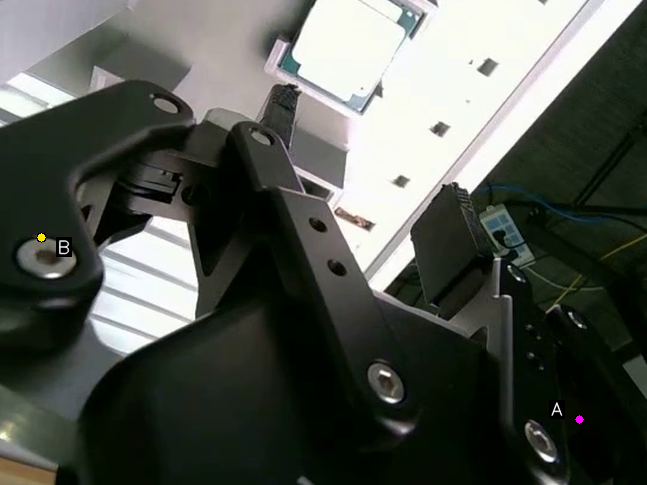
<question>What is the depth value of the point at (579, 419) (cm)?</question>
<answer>10.5 cm</answer>
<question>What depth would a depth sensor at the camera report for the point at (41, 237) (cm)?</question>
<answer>6.4 cm</answer>
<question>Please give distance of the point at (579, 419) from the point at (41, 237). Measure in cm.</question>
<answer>11.3 cm</answer>
